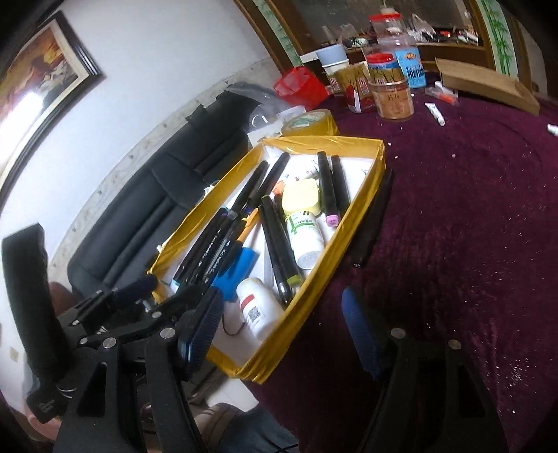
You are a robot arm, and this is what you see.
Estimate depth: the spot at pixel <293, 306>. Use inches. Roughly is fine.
6 in
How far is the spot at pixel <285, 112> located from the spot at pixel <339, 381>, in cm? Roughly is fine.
122 cm
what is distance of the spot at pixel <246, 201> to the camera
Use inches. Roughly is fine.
13 in
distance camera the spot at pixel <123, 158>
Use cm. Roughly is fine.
99 cm
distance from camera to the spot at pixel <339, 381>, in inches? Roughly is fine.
5 in
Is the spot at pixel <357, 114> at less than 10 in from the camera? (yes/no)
no
